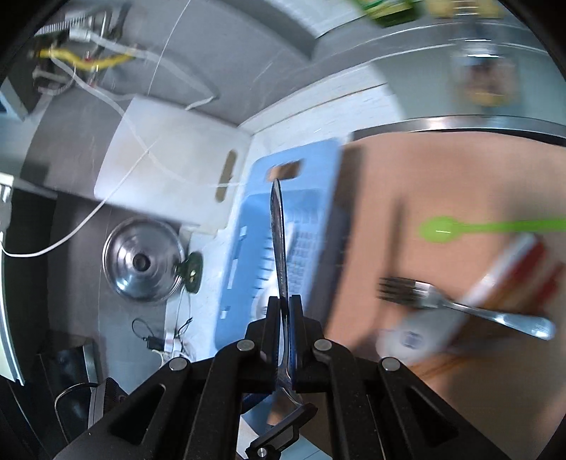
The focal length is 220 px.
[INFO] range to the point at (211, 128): 480 mm
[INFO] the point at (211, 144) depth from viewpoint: 487 mm
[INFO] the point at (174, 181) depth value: 452 mm
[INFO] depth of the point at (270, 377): 66 mm
